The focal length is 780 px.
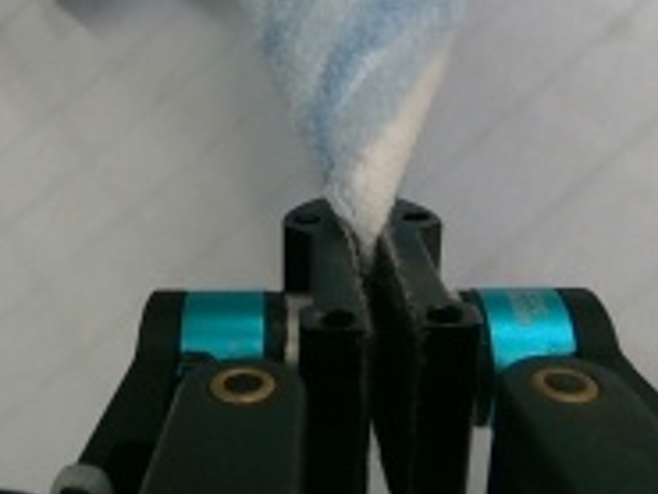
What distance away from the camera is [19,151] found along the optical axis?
0.570 feet

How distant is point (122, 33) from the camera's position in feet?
0.594

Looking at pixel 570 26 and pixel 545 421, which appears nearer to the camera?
pixel 545 421

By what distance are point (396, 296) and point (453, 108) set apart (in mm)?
71

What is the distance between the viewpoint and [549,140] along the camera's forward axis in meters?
0.140

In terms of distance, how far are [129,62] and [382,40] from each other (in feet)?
0.280

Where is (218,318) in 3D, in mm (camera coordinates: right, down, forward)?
(-12, 8, 83)

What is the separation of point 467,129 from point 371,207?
0.051 m

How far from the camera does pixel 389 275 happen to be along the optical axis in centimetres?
9.1

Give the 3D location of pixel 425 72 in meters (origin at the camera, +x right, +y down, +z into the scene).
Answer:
(0.013, -0.025, 0.112)

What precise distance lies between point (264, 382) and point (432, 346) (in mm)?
17

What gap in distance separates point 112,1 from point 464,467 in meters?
0.151

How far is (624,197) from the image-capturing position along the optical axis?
0.133 m

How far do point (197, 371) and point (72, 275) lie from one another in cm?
9.3

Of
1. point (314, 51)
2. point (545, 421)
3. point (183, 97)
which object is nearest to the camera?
point (545, 421)

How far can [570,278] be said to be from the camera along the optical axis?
0.129 m

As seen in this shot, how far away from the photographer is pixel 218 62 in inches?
6.65

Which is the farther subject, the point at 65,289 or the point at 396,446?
the point at 65,289

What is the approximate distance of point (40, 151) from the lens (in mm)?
172

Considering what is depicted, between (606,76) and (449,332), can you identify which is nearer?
(449,332)

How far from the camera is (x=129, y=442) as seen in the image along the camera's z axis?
0.235 feet

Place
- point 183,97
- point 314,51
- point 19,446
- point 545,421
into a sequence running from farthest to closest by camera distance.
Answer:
point 183,97 > point 19,446 > point 314,51 > point 545,421

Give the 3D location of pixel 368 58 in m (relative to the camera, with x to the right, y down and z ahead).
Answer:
(0.005, -0.027, 0.110)
